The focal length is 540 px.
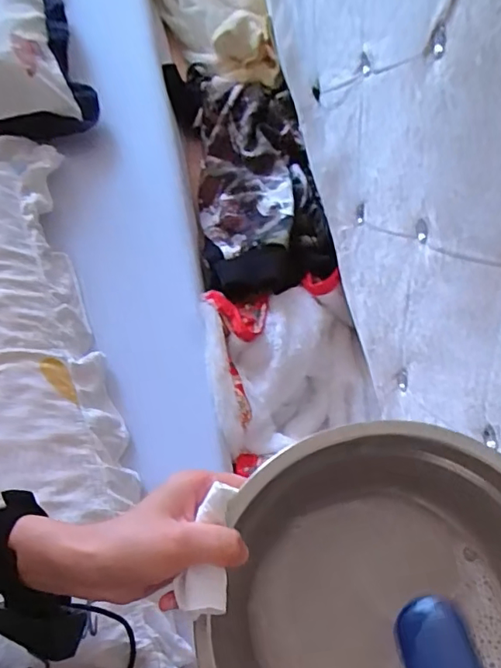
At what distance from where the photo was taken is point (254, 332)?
67.2 centimetres

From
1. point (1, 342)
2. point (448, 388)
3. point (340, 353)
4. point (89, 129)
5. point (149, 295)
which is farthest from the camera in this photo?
point (149, 295)

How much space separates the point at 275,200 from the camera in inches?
30.72

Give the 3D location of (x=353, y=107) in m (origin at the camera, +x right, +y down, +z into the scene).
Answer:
(0.113, -0.235, 0.670)

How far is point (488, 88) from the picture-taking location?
17.41 inches

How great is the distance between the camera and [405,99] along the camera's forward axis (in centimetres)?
56.0

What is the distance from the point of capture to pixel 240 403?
2.013 feet

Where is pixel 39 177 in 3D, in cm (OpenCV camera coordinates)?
(-27.9, -19.2, 78.0)

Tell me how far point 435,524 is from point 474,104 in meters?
0.317

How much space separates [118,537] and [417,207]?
15.81 inches

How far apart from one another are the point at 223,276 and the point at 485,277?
0.341 metres

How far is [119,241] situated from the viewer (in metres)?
0.896

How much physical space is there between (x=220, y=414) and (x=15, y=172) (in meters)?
0.419

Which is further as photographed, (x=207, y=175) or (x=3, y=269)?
(x=207, y=175)

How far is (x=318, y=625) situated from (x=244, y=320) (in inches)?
16.19

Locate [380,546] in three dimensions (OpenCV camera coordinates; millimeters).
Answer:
(91, 150, 356)

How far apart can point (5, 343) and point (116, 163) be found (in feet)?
1.158

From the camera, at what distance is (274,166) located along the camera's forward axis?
84.0cm

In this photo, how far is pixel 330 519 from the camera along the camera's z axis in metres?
0.364

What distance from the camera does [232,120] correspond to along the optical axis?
908 millimetres

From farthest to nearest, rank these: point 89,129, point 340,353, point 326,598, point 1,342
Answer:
point 89,129
point 340,353
point 1,342
point 326,598

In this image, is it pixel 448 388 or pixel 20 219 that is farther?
pixel 20 219

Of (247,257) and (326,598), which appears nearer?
(326,598)
